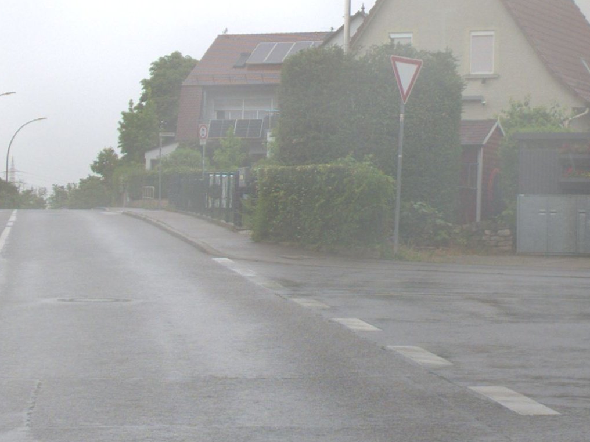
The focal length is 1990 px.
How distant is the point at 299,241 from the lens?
111ft

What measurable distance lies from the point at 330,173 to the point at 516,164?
9.45 metres

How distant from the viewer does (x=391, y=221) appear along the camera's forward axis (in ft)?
105

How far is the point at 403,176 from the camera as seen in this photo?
31.8 meters

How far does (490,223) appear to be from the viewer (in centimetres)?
3760

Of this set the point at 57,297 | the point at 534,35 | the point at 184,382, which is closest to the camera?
the point at 184,382

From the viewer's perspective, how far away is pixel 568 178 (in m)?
37.0

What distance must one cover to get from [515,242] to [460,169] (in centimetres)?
172

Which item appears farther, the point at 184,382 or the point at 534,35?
the point at 534,35

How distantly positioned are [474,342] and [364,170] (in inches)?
595

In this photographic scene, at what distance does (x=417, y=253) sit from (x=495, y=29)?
1212 inches

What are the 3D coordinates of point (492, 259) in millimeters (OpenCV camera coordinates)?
(3230, 629, 32465)

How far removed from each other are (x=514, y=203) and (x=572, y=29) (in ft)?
81.1

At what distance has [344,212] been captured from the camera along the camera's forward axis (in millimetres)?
32624

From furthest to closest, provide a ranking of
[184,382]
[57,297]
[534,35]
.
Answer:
1. [534,35]
2. [57,297]
3. [184,382]

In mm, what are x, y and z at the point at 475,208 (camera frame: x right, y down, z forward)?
(3522, -238, 38770)

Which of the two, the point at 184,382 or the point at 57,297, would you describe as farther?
the point at 57,297

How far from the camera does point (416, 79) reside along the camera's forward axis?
31.5m

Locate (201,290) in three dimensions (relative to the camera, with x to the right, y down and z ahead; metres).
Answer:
(-1.13, 0.84, 24.07)

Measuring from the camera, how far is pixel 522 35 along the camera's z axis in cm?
6090

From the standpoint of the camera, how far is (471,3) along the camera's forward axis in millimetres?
61828

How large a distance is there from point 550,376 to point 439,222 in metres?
22.9
